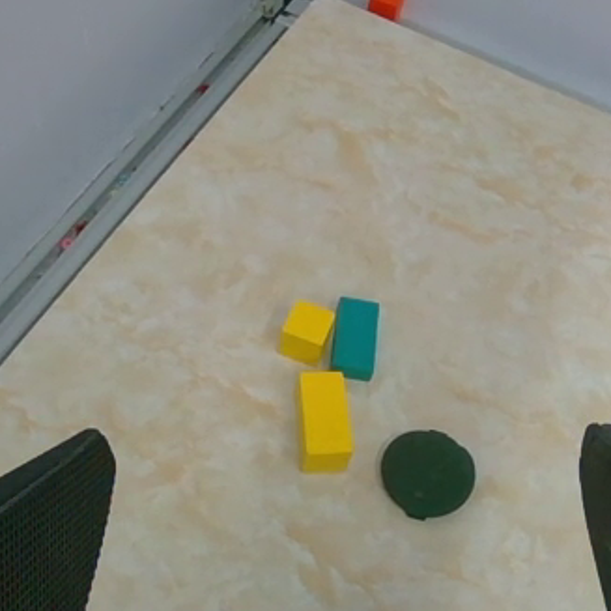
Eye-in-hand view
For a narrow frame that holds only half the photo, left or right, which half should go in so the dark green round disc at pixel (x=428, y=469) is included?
right
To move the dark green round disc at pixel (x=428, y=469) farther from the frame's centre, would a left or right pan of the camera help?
left
